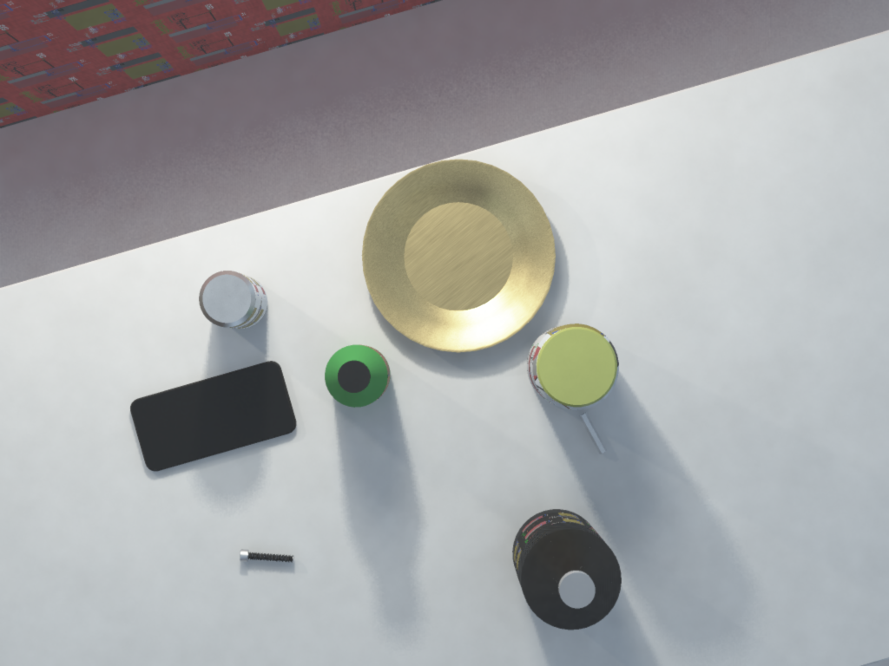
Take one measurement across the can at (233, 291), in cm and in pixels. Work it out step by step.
Real size ≈ 5.2 cm
Edges: (233, 270), (233, 327)
Size in the image = 327 − 270 = 57 px
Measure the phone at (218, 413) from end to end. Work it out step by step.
Real size ≈ 15.4 cm
Edges: (138, 437), (288, 394)
Size in the image = √((288 − 138)² + (437 − 394)²) = 156 px
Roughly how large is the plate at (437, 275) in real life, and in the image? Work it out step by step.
Real size ≈ 18.9 cm
Edges: (390, 323), (526, 187)
Size in the image = √((526 − 390)² + (323 − 187)²) = 192 px
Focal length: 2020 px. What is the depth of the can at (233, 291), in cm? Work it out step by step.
Depth = focal length × real size ÷ size in the image = 2020 × 5.2 ÷ 57 = 184.3 cm
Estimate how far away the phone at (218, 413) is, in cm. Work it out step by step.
Depth = focal length × real size ÷ size in the image = 2020 × 15.4 ÷ 156 = 199.4 cm
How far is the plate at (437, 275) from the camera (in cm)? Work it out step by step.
Depth = focal length × real size ÷ size in the image = 2020 × 18.9 ÷ 192 = 198.8 cm
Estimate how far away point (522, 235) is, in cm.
200.1
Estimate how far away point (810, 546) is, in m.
2.008
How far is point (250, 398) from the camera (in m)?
2.000
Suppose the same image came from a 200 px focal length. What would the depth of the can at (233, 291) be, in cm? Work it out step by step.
Depth = focal length × real size ÷ size in the image = 200 × 5.2 ÷ 57 = 18.2 cm
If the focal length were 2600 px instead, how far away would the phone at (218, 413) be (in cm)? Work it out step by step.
Depth = focal length × real size ÷ size in the image = 2600 × 15.4 ÷ 156 = 256.7 cm
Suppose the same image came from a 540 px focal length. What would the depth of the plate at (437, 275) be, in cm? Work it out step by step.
Depth = focal length × real size ÷ size in the image = 540 × 18.9 ÷ 192 = 53.2 cm
